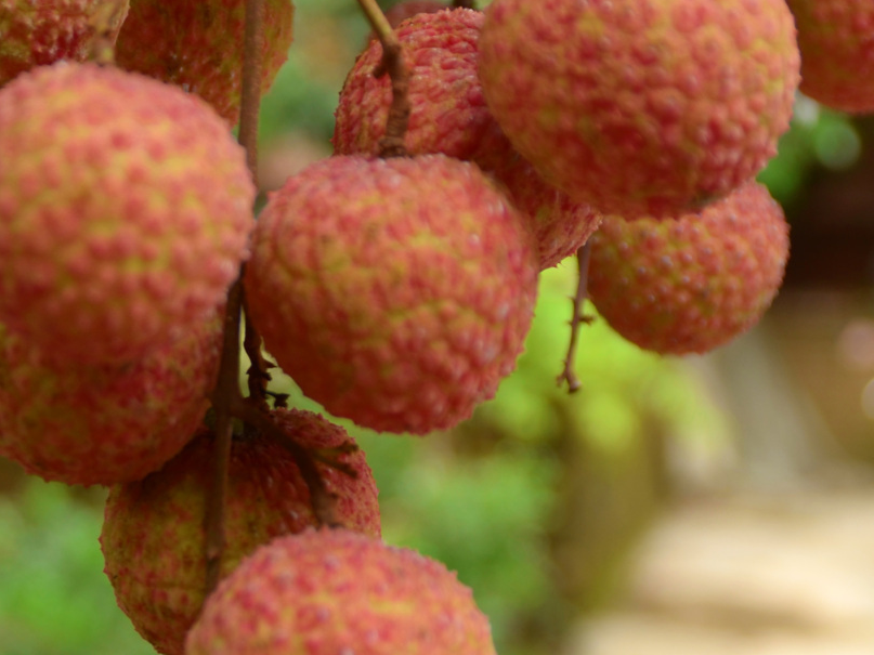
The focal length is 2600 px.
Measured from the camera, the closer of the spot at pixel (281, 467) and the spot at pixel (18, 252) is the spot at pixel (18, 252).
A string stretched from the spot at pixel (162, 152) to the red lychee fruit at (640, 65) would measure 54 millimeters.
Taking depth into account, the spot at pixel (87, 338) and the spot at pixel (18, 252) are 11 millimeters apart.
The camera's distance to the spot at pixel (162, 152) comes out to 258 millimeters.
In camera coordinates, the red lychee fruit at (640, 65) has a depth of 276 millimeters.
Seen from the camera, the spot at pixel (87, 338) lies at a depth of 260 millimeters.
